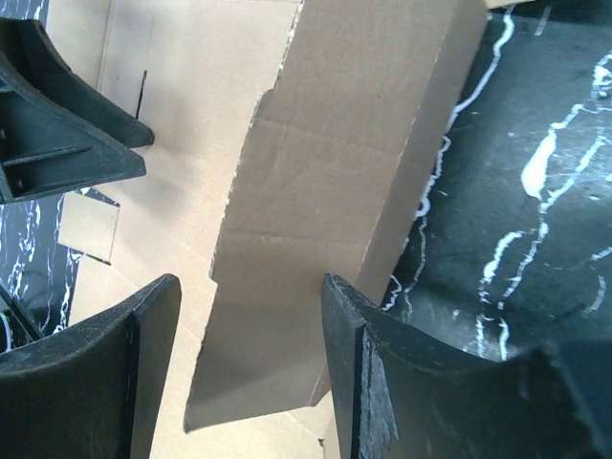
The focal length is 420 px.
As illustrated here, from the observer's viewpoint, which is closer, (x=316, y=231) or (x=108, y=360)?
(x=108, y=360)

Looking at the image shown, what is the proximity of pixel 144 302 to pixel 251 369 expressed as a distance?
7.0 cm

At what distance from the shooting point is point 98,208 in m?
0.383

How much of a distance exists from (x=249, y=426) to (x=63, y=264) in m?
0.298

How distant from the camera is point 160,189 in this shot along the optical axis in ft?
1.085

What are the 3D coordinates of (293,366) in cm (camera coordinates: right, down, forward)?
(-0.6, 5.9, 17.7)

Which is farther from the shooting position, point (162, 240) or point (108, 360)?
point (162, 240)

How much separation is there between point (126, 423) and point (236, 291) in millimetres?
61

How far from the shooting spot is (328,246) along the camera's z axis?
0.163 metres

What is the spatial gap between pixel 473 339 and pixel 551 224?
6.2cm

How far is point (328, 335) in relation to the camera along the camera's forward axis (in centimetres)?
13.3

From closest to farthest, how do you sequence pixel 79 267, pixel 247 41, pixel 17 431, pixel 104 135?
pixel 17 431 < pixel 104 135 < pixel 247 41 < pixel 79 267

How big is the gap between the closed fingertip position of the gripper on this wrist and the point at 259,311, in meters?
0.013

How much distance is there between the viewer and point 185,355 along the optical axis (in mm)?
319

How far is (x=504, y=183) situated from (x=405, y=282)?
66 millimetres

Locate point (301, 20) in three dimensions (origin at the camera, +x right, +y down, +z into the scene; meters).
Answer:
(-0.002, -0.062, 0.124)

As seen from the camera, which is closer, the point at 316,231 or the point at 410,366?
the point at 410,366

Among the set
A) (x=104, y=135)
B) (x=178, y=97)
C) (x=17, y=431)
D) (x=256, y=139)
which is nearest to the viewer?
(x=17, y=431)

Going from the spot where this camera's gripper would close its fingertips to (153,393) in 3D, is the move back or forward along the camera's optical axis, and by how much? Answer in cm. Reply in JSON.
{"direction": "back", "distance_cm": 3.6}

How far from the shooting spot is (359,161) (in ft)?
0.518

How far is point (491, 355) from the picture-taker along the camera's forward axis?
0.195 meters

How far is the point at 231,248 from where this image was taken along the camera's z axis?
0.447 feet

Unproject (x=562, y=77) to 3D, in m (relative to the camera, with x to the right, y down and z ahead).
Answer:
(0.104, -0.062, 0.178)

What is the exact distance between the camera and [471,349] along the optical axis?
0.200 m

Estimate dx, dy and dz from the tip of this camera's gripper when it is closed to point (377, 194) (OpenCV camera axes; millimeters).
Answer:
(49, -33, 23)

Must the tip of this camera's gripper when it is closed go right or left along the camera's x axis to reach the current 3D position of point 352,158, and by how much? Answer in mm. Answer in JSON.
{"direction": "right", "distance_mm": 38}

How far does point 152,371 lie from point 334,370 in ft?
0.170
